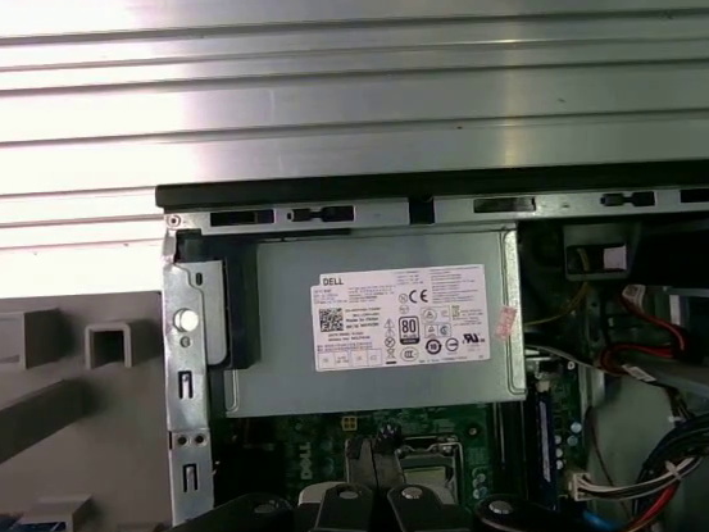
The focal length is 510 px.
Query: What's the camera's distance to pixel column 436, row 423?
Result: ~366 millimetres.
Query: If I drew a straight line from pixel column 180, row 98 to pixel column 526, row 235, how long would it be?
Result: ~281 millimetres.
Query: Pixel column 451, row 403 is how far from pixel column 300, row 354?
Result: ~70 millimetres.
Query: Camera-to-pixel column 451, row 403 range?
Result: ~225 millimetres.
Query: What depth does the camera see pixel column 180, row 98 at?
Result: ~379 millimetres.
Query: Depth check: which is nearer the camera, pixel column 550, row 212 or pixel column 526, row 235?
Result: Pixel column 550, row 212.
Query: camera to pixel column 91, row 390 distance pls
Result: ~366 millimetres.
